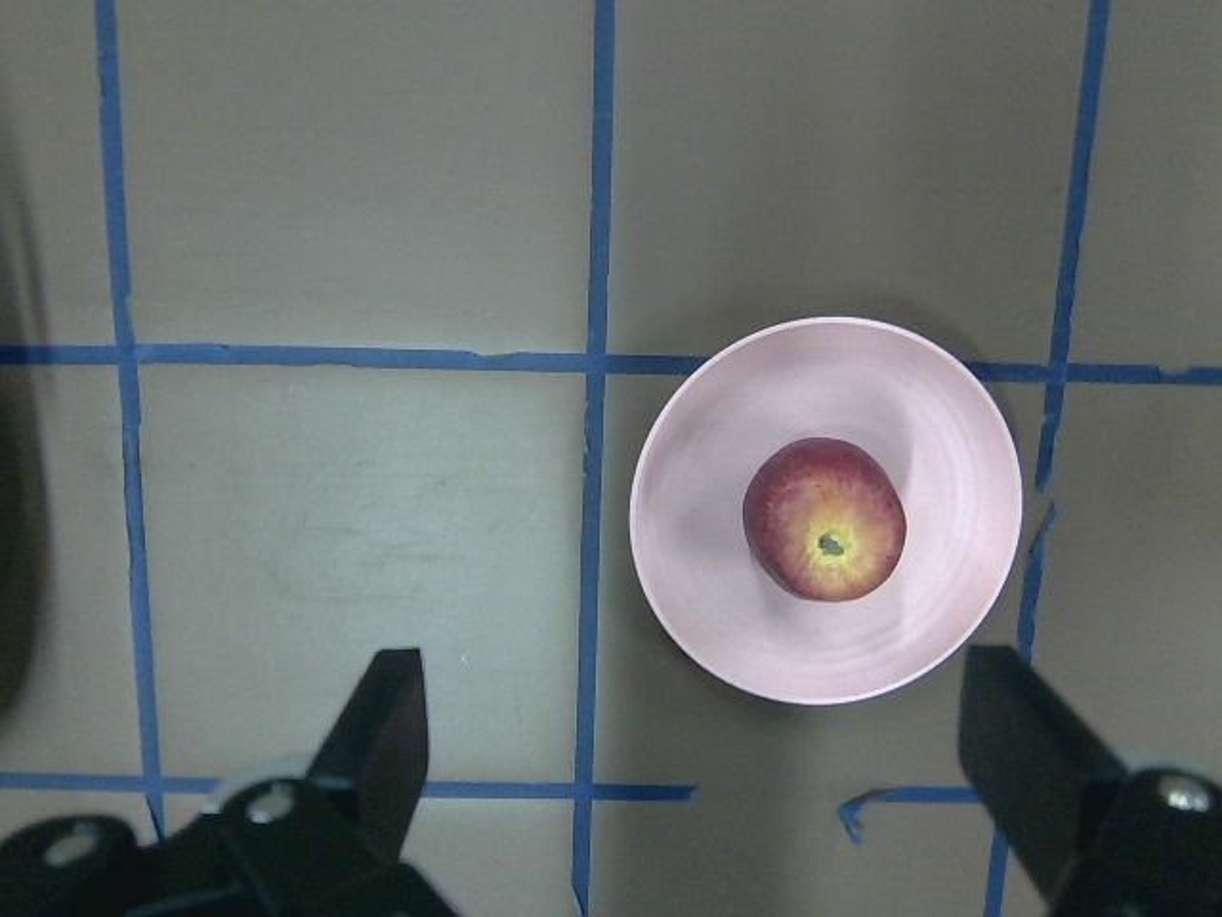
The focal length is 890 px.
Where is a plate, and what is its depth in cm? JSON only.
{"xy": [867, 383], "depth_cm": 45.0}
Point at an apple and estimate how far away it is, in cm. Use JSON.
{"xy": [825, 524], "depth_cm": 39.9}
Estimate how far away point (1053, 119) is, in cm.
43.8
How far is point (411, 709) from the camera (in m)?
0.136
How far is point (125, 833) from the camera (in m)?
0.096
